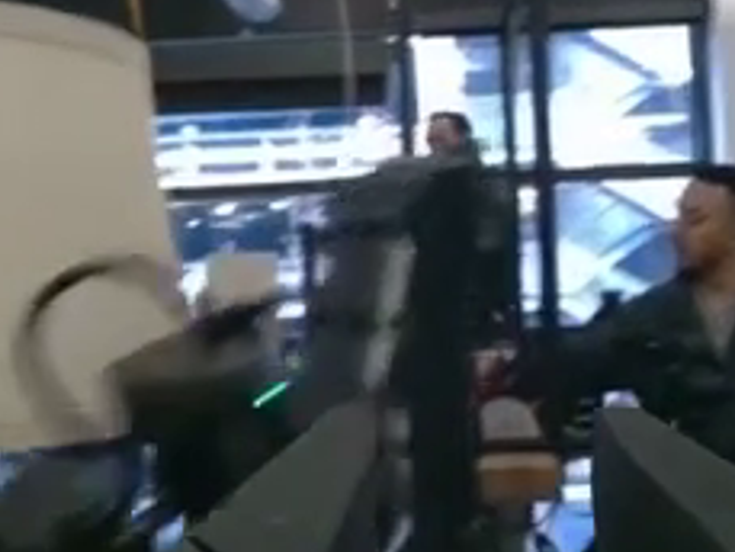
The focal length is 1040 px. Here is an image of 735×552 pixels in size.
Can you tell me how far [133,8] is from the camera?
4622 millimetres

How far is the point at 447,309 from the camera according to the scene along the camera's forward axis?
646 millimetres

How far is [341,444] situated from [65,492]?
0.922 feet

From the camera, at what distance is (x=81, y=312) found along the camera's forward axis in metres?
0.507

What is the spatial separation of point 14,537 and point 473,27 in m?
4.271

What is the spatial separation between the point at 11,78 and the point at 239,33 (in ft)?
13.579

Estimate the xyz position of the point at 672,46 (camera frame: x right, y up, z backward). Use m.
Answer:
(1.282, 0.963, -4.326)

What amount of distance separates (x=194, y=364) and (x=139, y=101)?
0.218 meters

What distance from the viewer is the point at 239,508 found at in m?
0.079

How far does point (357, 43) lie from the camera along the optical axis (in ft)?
14.595

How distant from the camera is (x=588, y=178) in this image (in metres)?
4.328

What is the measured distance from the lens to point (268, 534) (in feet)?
0.247

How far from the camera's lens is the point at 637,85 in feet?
14.233

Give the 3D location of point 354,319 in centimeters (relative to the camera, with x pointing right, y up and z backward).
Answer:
(-0.6, -2.3, -54.4)

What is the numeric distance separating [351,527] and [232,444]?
0.325 m

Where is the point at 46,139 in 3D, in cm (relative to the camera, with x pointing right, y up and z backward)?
(-15.7, 6.7, -51.4)

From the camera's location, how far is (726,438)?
82.21 inches
